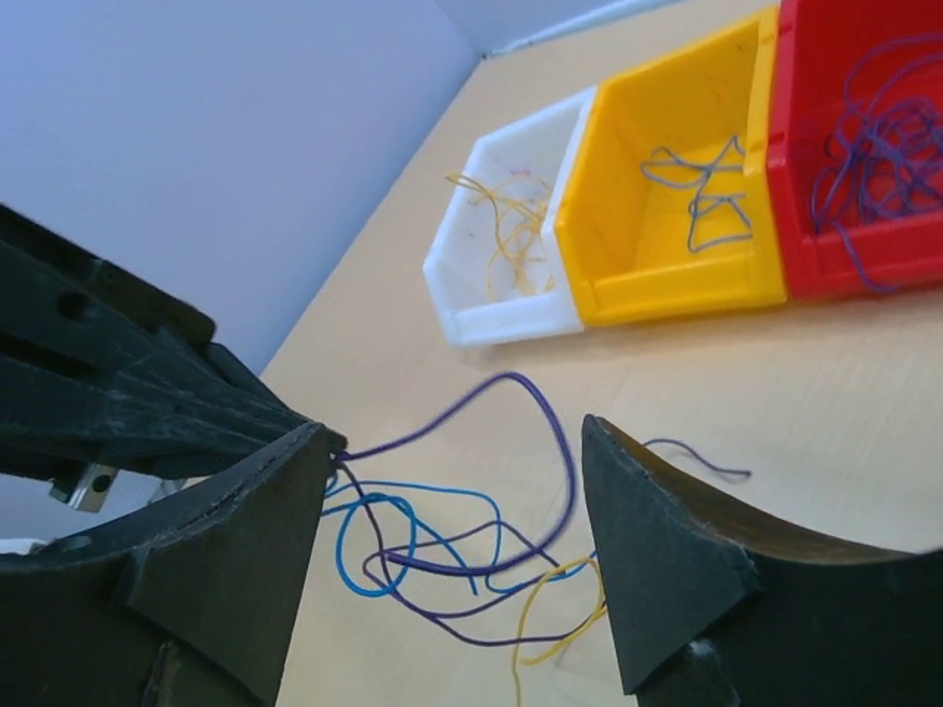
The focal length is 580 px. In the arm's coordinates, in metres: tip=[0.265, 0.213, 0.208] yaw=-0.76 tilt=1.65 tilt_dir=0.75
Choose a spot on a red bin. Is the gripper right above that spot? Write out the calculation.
Red bin: at (827, 36)
Where the gripper would land: (724, 639)
Gap right in the picture: about 0.177 m
Gap up in the picture: about 0.266 m
Picture right, in the arm's axes = (cos(yaw), sin(yaw)) = (cos(-0.76), sin(-0.76)) = (0.725, -0.689)
Picture up, in the arm's axes = (-sin(yaw), cos(yaw)) = (0.689, 0.725)
Move = gap right * picture right + gap up * picture up = 0.177 * (0.725, -0.689) + 0.266 * (0.689, 0.725) = (0.312, 0.071) m
Target = tip + move = (0.265, 0.213) + (0.312, 0.071) = (0.577, 0.284) m
Distance to move = sqrt(0.312^2 + 0.071^2) = 0.320 m
Lined up (within 0.02 m)? 0.320 >= 0.02, so no
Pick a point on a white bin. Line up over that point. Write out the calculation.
White bin: at (538, 146)
Where the gripper would land: (724, 639)
Gap right in the picture: about -0.006 m
Gap up in the picture: about 0.356 m
Picture right, in the arm's axes = (cos(yaw), sin(yaw)) = (cos(-0.76), sin(-0.76)) = (0.725, -0.689)
Picture up, in the arm's axes = (-sin(yaw), cos(yaw)) = (0.689, 0.725)
Move = gap right * picture right + gap up * picture up = -0.006 * (0.725, -0.689) + 0.356 * (0.689, 0.725) = (0.241, 0.262) m
Target = tip + move = (0.265, 0.213) + (0.241, 0.262) = (0.506, 0.475) m
Distance to move = sqrt(0.241^2 + 0.262^2) = 0.356 m
Lined up before the move (within 0.02 m)? 0.356 >= 0.02, so no
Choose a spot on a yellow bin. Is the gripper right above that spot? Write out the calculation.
Yellow bin: at (629, 258)
Where the gripper would land: (724, 639)
Gap right in the picture: about 0.022 m, ignoring height (the point only appears left of the landing spot because of the viewpoint)
Gap up in the picture: about 0.236 m
Picture right, in the arm's axes = (cos(yaw), sin(yaw)) = (cos(-0.76), sin(-0.76)) = (0.725, -0.689)
Picture up, in the arm's axes = (-sin(yaw), cos(yaw)) = (0.689, 0.725)
Move = gap right * picture right + gap up * picture up = 0.022 * (0.725, -0.689) + 0.236 * (0.689, 0.725) = (0.179, 0.156) m
Target = tip + move = (0.265, 0.213) + (0.179, 0.156) = (0.444, 0.369) m
Distance to move = sqrt(0.179^2 + 0.156^2) = 0.237 m
Lined up (within 0.02 m)? 0.237 >= 0.02, so no
